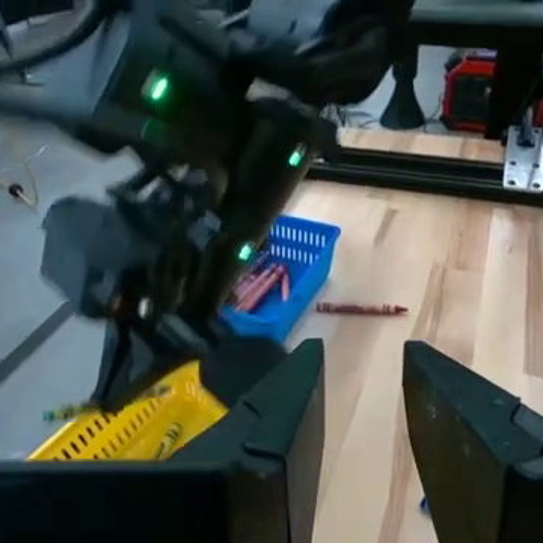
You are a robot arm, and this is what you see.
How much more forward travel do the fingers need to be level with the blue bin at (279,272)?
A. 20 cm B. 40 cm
B
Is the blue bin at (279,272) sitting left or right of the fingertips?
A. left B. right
A
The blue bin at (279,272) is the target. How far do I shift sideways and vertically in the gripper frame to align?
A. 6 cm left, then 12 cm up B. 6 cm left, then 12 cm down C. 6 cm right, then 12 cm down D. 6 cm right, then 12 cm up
B
